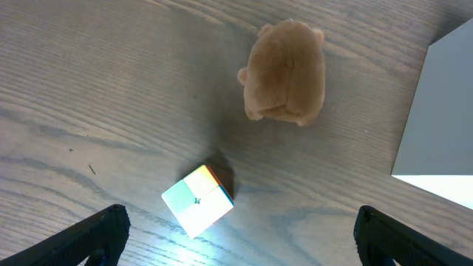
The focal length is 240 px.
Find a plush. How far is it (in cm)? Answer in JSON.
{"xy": [286, 71], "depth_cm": 22.2}
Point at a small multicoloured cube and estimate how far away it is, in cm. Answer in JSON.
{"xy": [198, 199], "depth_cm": 22.2}
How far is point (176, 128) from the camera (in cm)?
28.7
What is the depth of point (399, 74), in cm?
30.7
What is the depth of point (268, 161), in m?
0.283
